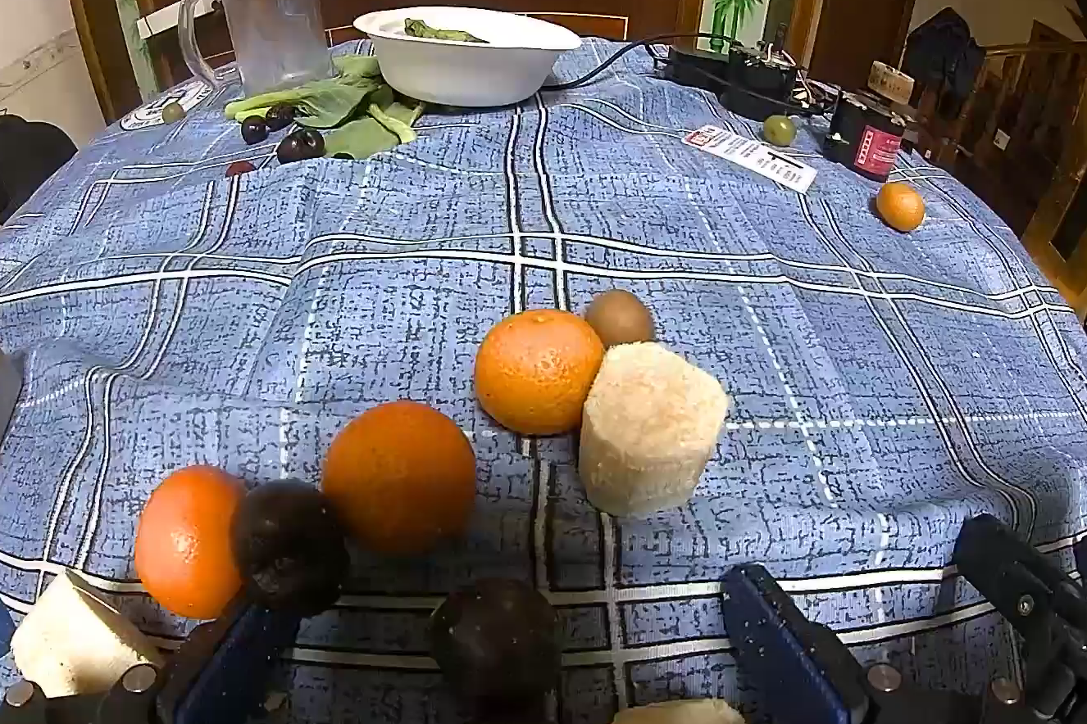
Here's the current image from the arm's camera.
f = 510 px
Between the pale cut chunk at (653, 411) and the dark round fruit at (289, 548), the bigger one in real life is the pale cut chunk.
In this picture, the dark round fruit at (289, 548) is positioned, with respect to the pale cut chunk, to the left.
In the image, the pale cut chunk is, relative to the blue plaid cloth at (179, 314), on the right.
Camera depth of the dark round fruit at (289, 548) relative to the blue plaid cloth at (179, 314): closer.
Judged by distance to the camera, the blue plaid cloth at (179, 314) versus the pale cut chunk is farther.
